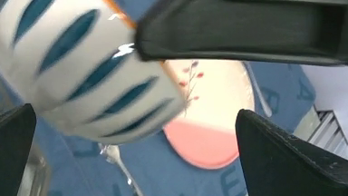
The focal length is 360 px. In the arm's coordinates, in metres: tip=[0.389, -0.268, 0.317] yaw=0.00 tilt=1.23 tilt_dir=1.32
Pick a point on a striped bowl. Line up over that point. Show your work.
Striped bowl: at (77, 47)
Going straight down, the gripper lands at: (133, 115)
Error right in the picture ≈ -0.032 m
Error up in the picture ≈ 0.020 m
Picture right, in the arm's axes = (cos(yaw), sin(yaw)) = (cos(0.00), sin(0.00)) = (1.000, 0.000)
Picture up, in the arm's axes = (-sin(yaw), cos(yaw)) = (0.000, 1.000)
Move = error right × picture right + error up × picture up = -0.032 × (1.000, 0.000) + 0.020 × (0.000, 1.000) = (-0.032, 0.020) m
Target = tip + move = (0.389, -0.268) + (-0.032, 0.020) = (0.357, -0.248) m
Length of the move = √((-0.032)² + 0.020²) = 0.038 m
Already lined up (within 0.02 m)? 0.038 ≥ 0.02, so no
